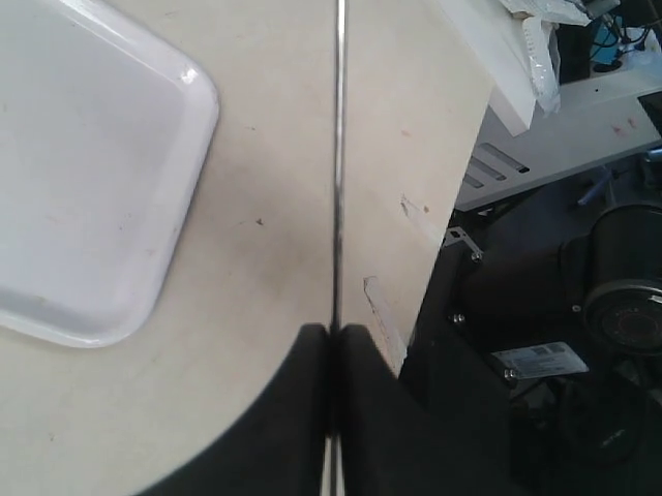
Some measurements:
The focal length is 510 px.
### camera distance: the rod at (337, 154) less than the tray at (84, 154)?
No.

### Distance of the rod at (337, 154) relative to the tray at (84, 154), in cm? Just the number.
19.4

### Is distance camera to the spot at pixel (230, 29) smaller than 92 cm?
Yes.

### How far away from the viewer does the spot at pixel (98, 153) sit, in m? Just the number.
0.282

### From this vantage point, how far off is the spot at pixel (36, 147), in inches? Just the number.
10.3

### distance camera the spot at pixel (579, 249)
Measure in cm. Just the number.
35.8

